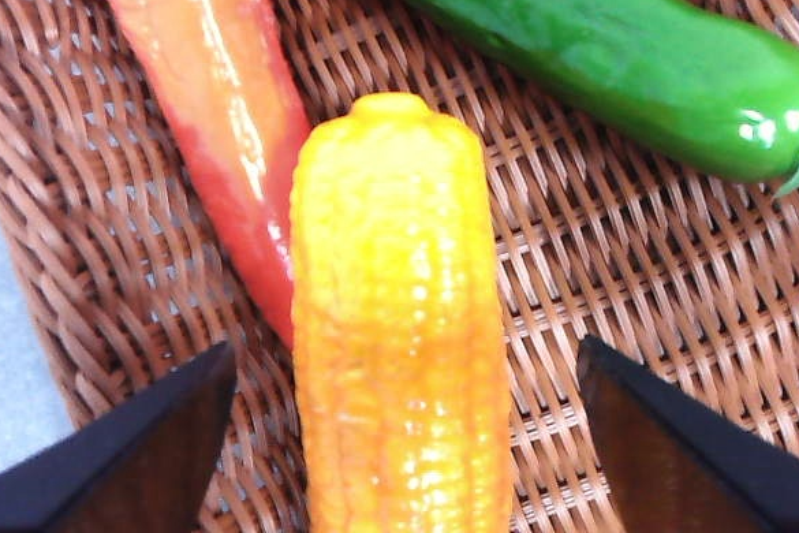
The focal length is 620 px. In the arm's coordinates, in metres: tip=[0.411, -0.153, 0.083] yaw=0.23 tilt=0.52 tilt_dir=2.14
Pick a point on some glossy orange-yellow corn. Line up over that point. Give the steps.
Glossy orange-yellow corn: at (399, 328)
Where the gripper would land: (414, 354)
Error right in the picture: about -0.003 m
Error up in the picture: about 0.006 m
Picture right, in the arm's axes = (cos(yaw), sin(yaw)) = (cos(0.23), sin(0.23)) = (0.974, 0.228)
Picture up, in the arm's axes = (-sin(yaw), cos(yaw)) = (-0.228, 0.974)
Move = error right * picture right + error up * picture up = -0.003 * (0.974, 0.228) + 0.006 * (-0.228, 0.974) = (-0.004, 0.005) m
New position = tip + move = (0.411, -0.153) + (-0.004, 0.005) = (0.407, -0.148) m
Distance to move = sqrt((-0.004)^2 + 0.005^2) = 0.006 m
Lined up already (within 0.02 m)? 0.006 < 0.02, so yes
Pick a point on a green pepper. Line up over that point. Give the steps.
Green pepper: at (577, 29)
Where the gripper would land: (414, 354)
Error right in the picture: about 0.035 m
Error up in the picture: about 0.071 m
Picture right, in the arm's axes = (cos(yaw), sin(yaw)) = (cos(0.23), sin(0.23)) = (0.974, 0.228)
Picture up, in the arm's axes = (-sin(yaw), cos(yaw)) = (-0.228, 0.974)
Move = error right * picture right + error up * picture up = 0.035 * (0.974, 0.228) + 0.071 * (-0.228, 0.974) = (0.018, 0.077) m
New position = tip + move = (0.411, -0.153) + (0.018, 0.077) = (0.429, -0.076) m
Distance to move = sqrt(0.018^2 + 0.077^2) = 0.079 m
Lined up already (within 0.02 m)? 0.079 >= 0.02, so no
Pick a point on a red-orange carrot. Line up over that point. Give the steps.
Red-orange carrot: at (201, 53)
Where the gripper would land: (414, 354)
Error right in the picture: about -0.047 m
Error up in the picture: about 0.066 m
Picture right, in the arm's axes = (cos(yaw), sin(yaw)) = (cos(0.23), sin(0.23)) = (0.974, 0.228)
Picture up, in the arm's axes = (-sin(yaw), cos(yaw)) = (-0.228, 0.974)
Move = error right * picture right + error up * picture up = -0.047 * (0.974, 0.228) + 0.066 * (-0.228, 0.974) = (-0.061, 0.054) m
New position = tip + move = (0.411, -0.153) + (-0.061, 0.054) = (0.350, -0.099) m
Distance to move = sqrt((-0.061)^2 + 0.054^2) = 0.081 m
Lined up already (within 0.02 m)? 0.081 >= 0.02, so no
